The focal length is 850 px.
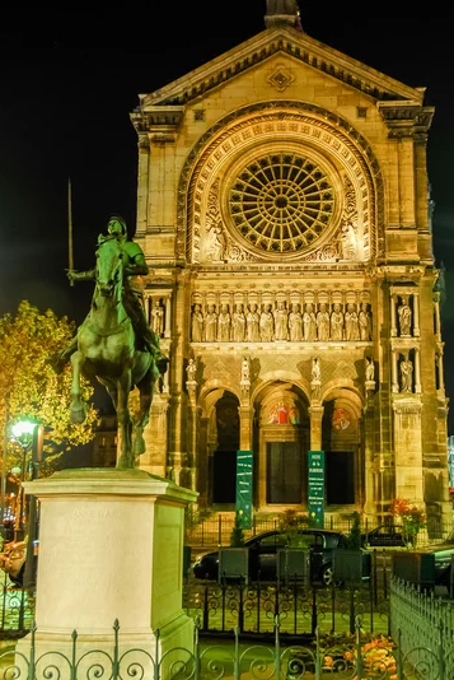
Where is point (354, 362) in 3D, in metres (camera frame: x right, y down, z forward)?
(5.26, 0.92, 35.21)

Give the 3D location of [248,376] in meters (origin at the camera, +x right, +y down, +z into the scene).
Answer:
(0.88, 1.48, 34.89)

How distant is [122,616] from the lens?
8.67 m

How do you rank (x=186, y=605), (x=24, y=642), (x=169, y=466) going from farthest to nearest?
1. (x=169, y=466)
2. (x=186, y=605)
3. (x=24, y=642)

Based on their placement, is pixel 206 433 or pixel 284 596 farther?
pixel 206 433

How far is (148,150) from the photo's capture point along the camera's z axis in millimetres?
38060

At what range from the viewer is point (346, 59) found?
122 ft

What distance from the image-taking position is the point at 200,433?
117ft

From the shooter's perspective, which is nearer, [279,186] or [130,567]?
[130,567]

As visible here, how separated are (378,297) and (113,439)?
27459 mm

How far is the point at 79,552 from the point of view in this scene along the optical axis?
29.2 ft

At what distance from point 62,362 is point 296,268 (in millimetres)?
24347

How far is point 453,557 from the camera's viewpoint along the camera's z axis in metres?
17.6

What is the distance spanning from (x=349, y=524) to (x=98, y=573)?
26.6m

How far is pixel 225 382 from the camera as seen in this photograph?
3541 centimetres

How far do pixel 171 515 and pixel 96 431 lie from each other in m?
49.8

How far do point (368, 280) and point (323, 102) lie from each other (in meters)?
8.29

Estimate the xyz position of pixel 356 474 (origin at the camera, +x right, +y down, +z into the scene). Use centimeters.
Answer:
(545, 563, 3583)

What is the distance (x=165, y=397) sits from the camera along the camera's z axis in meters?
34.4

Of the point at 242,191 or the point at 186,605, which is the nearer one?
the point at 186,605

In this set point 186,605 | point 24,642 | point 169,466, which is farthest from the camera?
point 169,466

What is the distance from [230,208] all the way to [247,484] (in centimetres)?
1227

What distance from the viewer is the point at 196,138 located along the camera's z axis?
37372mm
